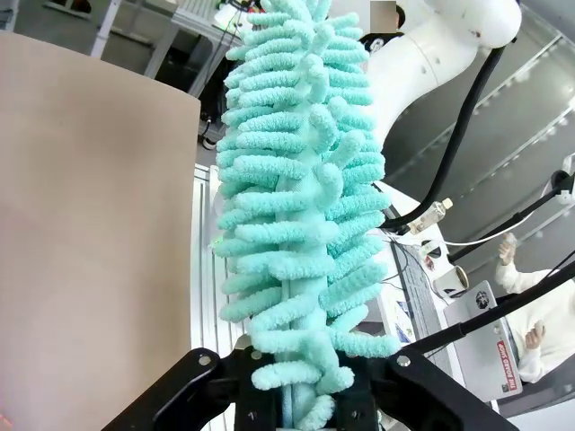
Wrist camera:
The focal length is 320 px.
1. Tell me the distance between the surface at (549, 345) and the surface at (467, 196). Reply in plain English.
The distance is about 1.257 m.
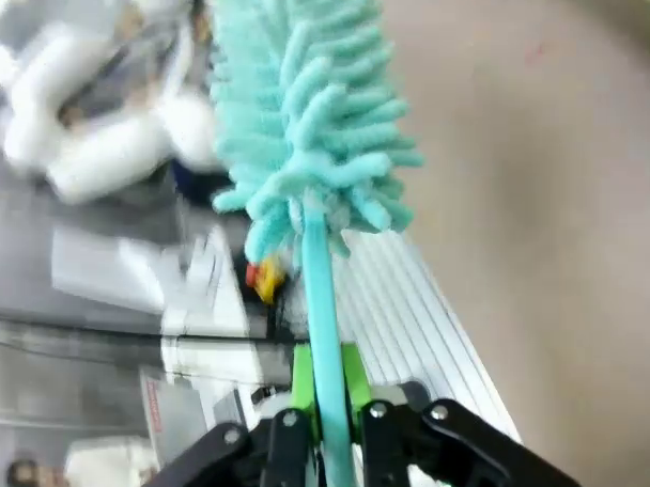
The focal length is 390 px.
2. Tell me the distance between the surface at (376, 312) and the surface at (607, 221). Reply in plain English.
The distance is about 0.412 m.
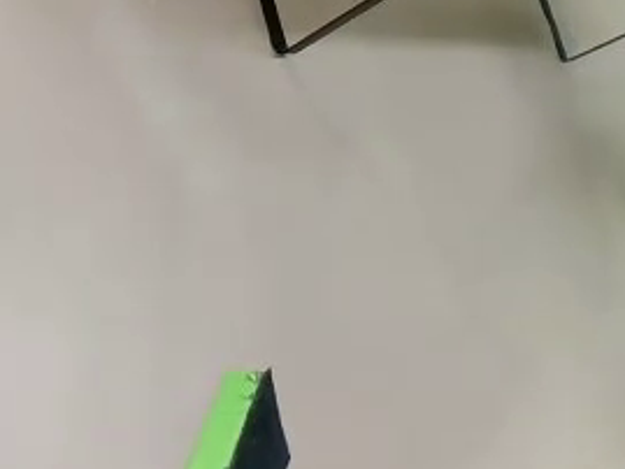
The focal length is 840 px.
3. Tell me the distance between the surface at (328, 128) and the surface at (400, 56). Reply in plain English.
The distance is about 0.124 m.
